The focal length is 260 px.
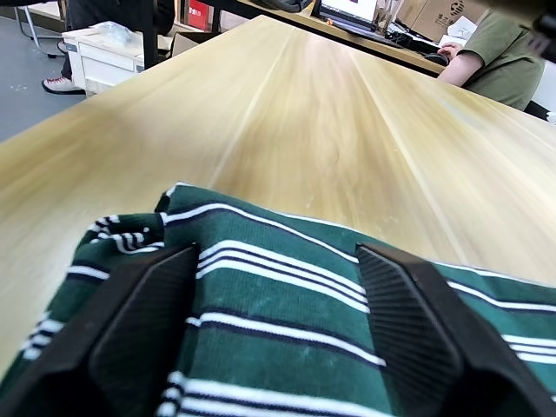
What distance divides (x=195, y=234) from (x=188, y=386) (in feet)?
0.155

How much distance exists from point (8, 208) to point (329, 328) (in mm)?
123

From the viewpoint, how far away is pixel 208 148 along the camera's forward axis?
0.167 meters

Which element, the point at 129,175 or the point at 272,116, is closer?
the point at 129,175

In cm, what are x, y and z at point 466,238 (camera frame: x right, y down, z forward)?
(12.0, 0.9, 16.9)

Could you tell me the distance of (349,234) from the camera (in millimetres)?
122

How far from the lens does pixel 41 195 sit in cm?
10.5

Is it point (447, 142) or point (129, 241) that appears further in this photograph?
point (447, 142)

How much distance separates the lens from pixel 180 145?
0.526ft

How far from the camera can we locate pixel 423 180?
216 mm

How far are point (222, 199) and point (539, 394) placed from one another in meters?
0.099

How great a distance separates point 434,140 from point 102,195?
0.321 m

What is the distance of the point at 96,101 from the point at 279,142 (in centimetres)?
12.2

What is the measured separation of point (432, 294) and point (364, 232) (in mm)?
86

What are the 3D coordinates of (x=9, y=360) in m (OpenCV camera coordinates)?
(-0.071, 0.036, 0.067)

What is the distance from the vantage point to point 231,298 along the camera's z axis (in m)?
0.081

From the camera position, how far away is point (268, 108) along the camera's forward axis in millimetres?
242

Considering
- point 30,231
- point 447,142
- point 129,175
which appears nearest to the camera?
point 30,231

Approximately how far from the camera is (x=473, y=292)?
0.119 metres

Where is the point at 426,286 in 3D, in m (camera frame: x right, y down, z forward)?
(0.037, 0.015, 0.065)

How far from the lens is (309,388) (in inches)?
2.73

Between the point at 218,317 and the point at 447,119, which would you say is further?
the point at 447,119

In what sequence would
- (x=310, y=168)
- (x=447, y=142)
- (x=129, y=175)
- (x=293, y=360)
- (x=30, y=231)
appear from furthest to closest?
(x=447, y=142)
(x=310, y=168)
(x=129, y=175)
(x=30, y=231)
(x=293, y=360)
